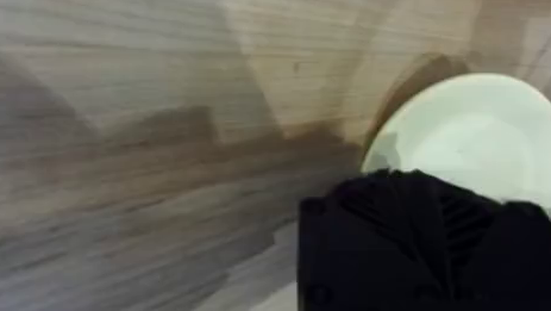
camera range to the surface at (286, 78): 6.1 inches
the surface at (308, 70) camera depth: 6.4 inches
which nearer the surface at (173, 188) or the surface at (479, 111): the surface at (173, 188)
the surface at (515, 120) depth value: 8.4 inches
more remote of the surface at (380, 29) and the surface at (6, 84): the surface at (380, 29)
the surface at (515, 120) to the surface at (6, 84) dist: 8.4 inches
Euclidean the surface at (380, 29)–the surface at (479, 111): 2.8 inches
